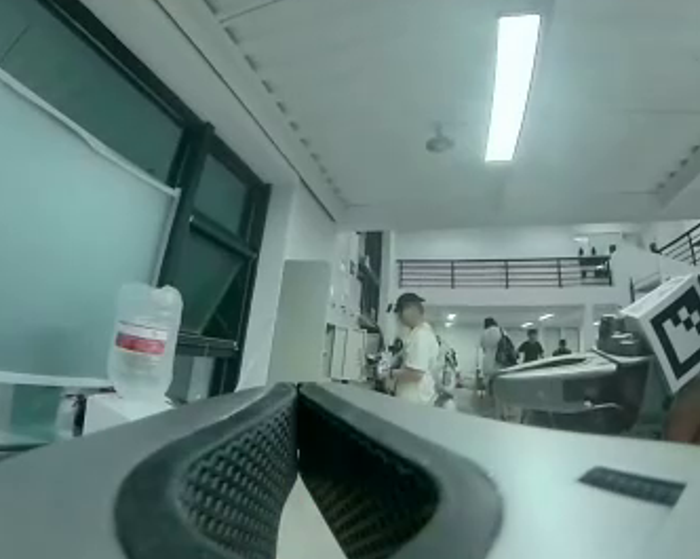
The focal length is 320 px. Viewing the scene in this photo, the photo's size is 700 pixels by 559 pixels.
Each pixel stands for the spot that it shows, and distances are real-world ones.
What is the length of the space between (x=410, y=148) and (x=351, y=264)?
2193mm

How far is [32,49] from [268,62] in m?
1.385

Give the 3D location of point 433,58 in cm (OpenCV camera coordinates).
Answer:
(55.9, -131.4, 167.5)

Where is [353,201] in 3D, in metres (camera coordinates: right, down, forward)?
(0.051, -0.893, 3.615)

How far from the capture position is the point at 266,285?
251.1 centimetres

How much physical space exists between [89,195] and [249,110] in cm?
118.5

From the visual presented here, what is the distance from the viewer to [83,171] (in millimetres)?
1150

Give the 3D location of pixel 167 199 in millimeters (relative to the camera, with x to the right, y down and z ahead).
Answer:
(-1125, -485, 1722)

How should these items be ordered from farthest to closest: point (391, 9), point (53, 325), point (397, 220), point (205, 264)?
1. point (397, 220)
2. point (205, 264)
3. point (391, 9)
4. point (53, 325)

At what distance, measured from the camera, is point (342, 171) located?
3014mm

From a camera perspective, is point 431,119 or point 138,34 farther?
point 431,119

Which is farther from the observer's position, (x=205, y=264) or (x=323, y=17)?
(x=205, y=264)

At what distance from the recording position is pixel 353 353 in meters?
2.756

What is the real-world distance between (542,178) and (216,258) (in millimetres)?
3077

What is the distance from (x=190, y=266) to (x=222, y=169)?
859mm

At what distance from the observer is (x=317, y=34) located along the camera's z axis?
152.2 centimetres

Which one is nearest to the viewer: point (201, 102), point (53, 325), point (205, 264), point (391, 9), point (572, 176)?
point (53, 325)

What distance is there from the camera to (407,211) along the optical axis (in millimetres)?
3605

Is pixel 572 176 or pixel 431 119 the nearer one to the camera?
pixel 431 119

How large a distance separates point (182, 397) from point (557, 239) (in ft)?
26.788

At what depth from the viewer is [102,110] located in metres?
1.244

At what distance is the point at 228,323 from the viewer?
8.005 ft

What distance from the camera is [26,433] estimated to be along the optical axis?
1053 millimetres
